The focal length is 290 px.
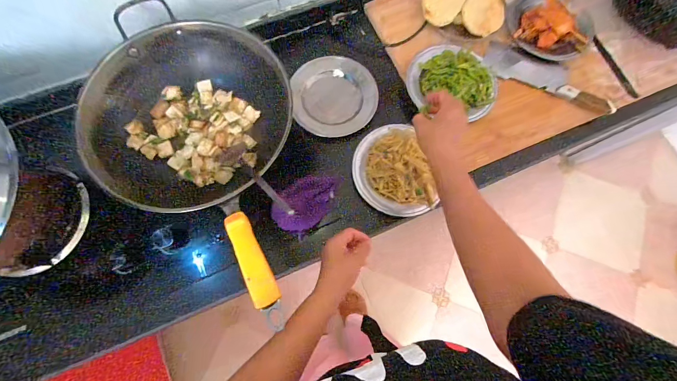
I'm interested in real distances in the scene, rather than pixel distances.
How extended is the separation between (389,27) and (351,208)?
0.494 meters

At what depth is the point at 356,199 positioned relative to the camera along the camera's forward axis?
2.105 feet

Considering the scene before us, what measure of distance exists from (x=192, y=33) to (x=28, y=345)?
65.2 centimetres

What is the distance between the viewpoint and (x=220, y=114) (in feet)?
1.920

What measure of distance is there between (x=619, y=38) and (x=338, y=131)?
94.0 cm

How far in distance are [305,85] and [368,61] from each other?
6.96 inches

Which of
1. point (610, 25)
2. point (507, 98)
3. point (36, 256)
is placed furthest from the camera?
point (610, 25)

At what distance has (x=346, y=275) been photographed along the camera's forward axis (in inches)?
18.07

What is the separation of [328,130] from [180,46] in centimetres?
33.6

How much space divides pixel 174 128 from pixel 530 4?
0.967 m

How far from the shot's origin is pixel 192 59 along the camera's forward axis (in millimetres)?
580

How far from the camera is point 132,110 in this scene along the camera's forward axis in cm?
54.7

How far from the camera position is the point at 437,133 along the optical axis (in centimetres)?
47.7

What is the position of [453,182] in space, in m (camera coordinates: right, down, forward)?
(0.176, -0.012, 0.447)

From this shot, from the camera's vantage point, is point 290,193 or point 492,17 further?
point 492,17

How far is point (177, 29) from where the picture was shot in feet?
1.809

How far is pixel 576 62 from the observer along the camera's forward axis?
30.43 inches

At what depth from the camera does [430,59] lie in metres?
0.719

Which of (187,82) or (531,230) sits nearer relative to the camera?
(187,82)

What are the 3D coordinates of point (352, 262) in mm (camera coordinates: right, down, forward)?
(22, 115, 468)

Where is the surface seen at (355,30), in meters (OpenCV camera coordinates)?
(0.044, -0.417, 0.759)

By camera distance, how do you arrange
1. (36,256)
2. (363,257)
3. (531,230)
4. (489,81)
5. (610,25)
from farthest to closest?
(531,230) → (610,25) → (489,81) → (36,256) → (363,257)

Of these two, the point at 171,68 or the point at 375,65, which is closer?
the point at 171,68
